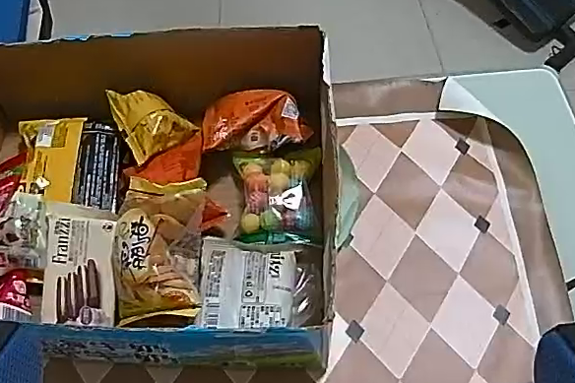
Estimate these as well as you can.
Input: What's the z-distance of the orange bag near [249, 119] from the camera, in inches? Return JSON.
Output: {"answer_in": 19.6}
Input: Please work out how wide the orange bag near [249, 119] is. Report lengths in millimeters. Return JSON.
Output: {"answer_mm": 52}
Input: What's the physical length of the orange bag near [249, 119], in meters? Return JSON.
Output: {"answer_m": 0.084}
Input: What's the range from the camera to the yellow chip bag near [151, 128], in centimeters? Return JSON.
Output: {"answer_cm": 49.1}
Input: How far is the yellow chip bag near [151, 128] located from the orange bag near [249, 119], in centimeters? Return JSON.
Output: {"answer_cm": 8.2}
